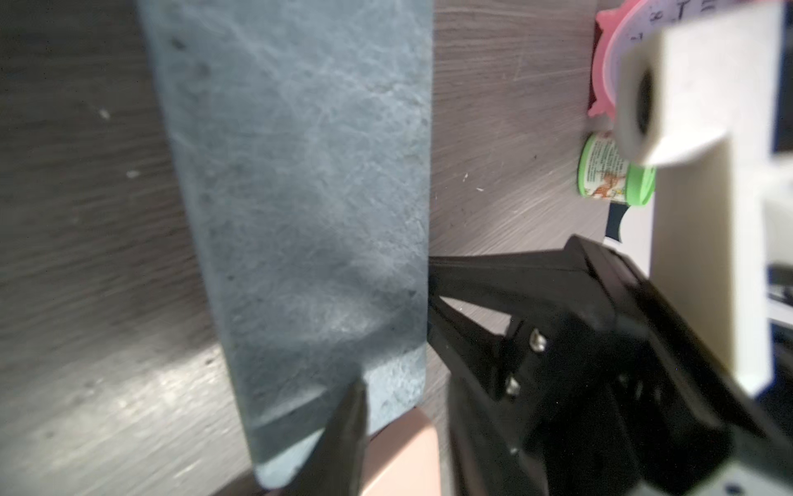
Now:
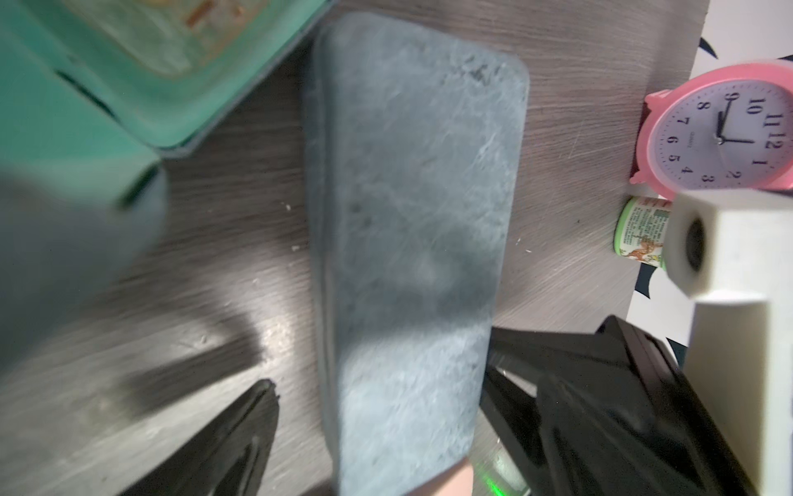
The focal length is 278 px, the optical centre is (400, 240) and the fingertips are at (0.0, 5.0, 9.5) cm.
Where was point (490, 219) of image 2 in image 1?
[403, 95]
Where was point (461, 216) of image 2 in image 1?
[359, 84]
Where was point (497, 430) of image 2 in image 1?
[452, 369]
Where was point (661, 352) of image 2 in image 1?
[625, 263]
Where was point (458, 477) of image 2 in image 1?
[417, 440]
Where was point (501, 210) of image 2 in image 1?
[416, 85]
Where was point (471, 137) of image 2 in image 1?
out of view
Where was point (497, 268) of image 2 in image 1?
[424, 167]
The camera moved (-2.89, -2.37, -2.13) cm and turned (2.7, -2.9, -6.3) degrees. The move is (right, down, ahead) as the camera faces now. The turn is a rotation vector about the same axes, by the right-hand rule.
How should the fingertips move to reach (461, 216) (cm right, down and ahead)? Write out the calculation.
Match in image 1: (359, 84)
Lens distortion: small
Corrected for the turn = (359, 84) rotated by (-2.7, 2.9, 6.3) degrees = (390, 99)
Parallax in y = 99 - 216 = -117 px
Pixels from centre = 99 - 240 = -141 px
Depth = (focal length * move down - pixels from centre * move ahead) / parallax = (278 * (-2.37) - (-141) * (-2.13)) / (-117) = (-658.86 - 300.33) / (-117) = -959.19 / (-117) = 8.2 cm
Right of the camera = (x - centre x) * depth / focal length = (461 - 400) * 8.2 / 278 = 1.8 cm
Down from the camera = (y - centre y) * depth / focal length = (216 - 240) * 8.2 / 278 = -0.7 cm
From the fingertips = (right, down, depth) - fingertips = (1.8, -0.7, 8.2) - (0.0, 5.0, 9.5) = (1.8, -5.7, -1.3) cm
Between the fingers? no
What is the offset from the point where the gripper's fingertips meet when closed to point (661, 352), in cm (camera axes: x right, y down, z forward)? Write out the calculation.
Match in image 1: (625, 263)
Lens distortion: small, but non-square pixels can throw off triangulation
Depth ~ 12.7 cm
Right of the camera ~ 12.0 cm
Down from the camera ~ 4.8 cm
From the fingertips = (right, down, depth) - fingertips = (12.0, 4.8, 12.7) - (0.0, 5.0, 9.5) = (12.0, -0.2, 3.2) cm
Between the fingers? no
